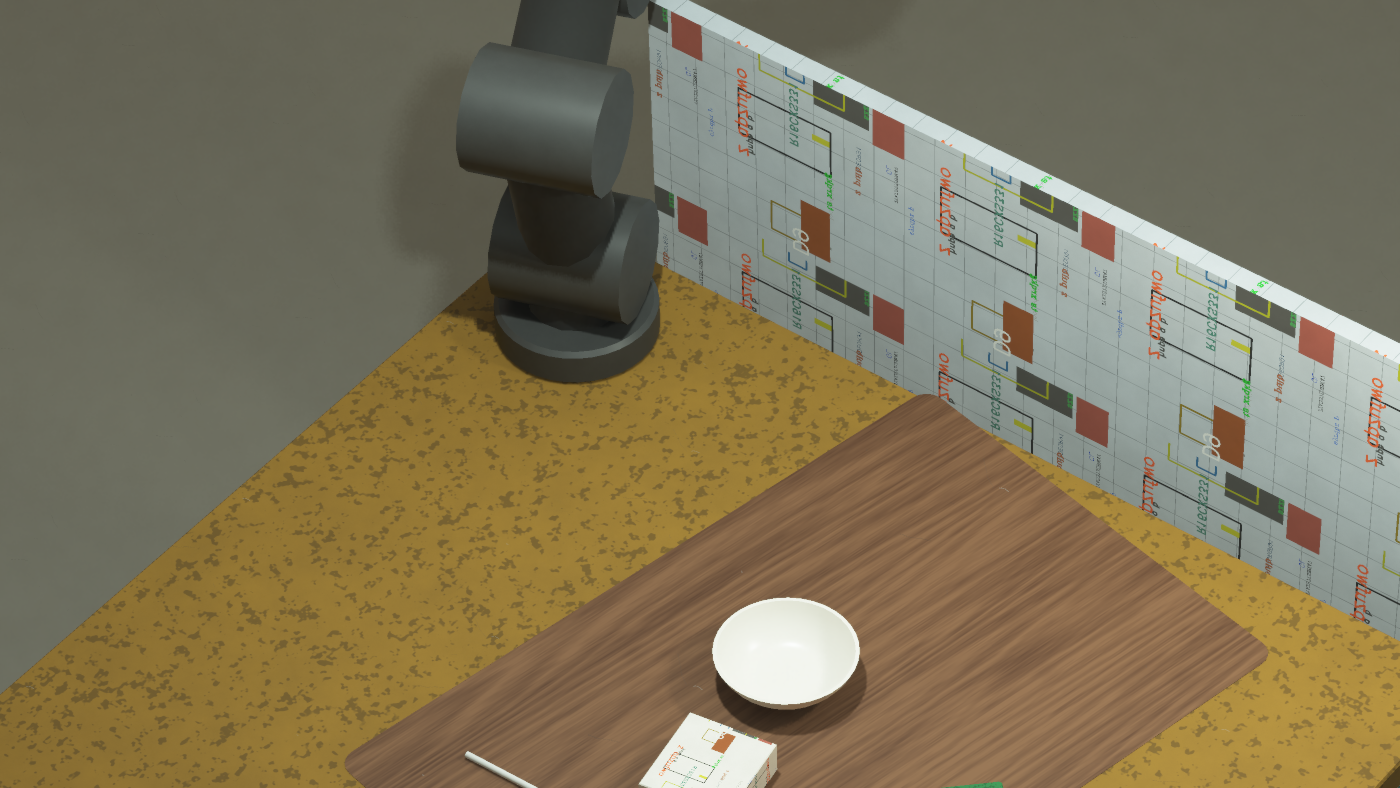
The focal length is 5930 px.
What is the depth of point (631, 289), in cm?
488.9
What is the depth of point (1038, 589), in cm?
474.0
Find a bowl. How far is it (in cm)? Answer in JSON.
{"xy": [786, 652], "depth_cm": 469.0}
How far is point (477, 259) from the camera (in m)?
6.229
